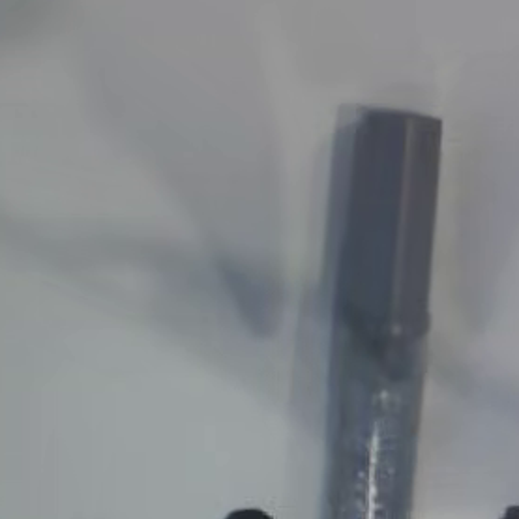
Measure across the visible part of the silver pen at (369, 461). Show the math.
Physical size ≈ 1.4 cm
Edge pixels: (330, 459), (414, 465)
Size in pixels = √((414 - 330)² + (465 - 459)²) = 84 px
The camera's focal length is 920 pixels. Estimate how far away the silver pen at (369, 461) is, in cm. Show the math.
Depth = focal length × physical size / size in pixels = 920 × 1.4 / 84 = 15.3 cm
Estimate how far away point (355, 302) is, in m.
0.14
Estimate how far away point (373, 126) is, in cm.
13.6
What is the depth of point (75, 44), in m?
0.14
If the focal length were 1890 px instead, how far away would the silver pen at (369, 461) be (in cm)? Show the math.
Depth = focal length × physical size / size in pixels = 1890 × 1.4 / 84 = 31.5 cm
